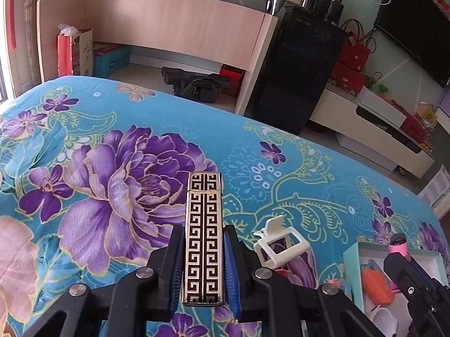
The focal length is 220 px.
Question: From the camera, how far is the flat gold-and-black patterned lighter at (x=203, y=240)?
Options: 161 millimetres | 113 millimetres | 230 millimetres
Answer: 113 millimetres

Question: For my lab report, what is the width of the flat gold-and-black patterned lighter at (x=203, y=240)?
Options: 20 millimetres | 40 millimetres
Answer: 20 millimetres

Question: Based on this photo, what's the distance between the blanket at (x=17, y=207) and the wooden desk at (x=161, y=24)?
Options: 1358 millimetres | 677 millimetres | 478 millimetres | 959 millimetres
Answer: 1358 millimetres

